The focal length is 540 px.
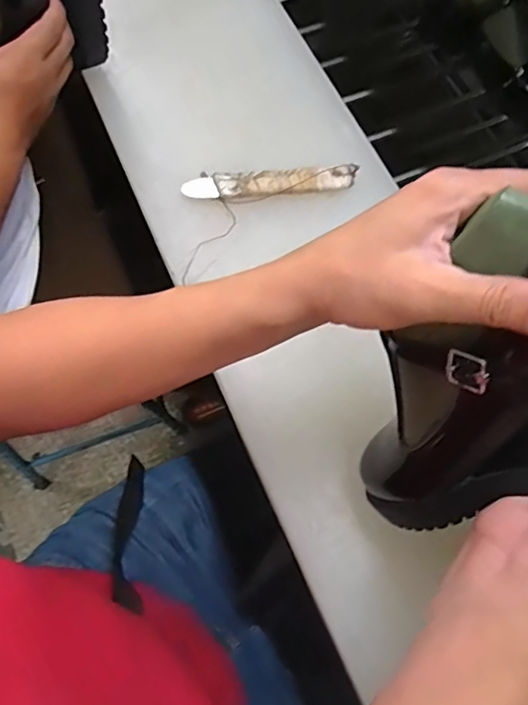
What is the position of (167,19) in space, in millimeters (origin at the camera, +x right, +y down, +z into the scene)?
(-107, -368, 596)

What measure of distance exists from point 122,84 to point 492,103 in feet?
1.446

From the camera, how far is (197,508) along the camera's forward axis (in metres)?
0.610

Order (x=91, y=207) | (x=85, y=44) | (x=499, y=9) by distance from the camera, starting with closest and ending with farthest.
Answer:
1. (x=85, y=44)
2. (x=499, y=9)
3. (x=91, y=207)

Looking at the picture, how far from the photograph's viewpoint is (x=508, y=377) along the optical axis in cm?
27.2

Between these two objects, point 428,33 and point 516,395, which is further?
point 428,33

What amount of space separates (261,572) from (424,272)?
553 millimetres

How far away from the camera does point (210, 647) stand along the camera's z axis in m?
0.516

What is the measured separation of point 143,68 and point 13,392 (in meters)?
0.420

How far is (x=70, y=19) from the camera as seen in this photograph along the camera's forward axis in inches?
19.77

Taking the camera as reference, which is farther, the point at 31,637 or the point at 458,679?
the point at 31,637

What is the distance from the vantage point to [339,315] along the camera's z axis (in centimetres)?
27.8

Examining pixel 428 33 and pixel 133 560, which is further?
pixel 428 33

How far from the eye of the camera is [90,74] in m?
0.573

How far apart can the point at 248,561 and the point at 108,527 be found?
207mm

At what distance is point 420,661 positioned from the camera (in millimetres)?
288

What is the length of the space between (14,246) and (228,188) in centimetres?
25.9

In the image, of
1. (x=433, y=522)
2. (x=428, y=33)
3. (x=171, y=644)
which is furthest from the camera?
(x=428, y=33)

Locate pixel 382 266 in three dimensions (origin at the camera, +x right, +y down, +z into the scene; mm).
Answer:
(57, -41, 260)

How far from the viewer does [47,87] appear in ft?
1.667

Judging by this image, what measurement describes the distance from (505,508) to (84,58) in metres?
0.550

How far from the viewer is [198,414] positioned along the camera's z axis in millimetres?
1186

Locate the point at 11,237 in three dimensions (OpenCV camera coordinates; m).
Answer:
(-0.279, -0.127, 0.600)
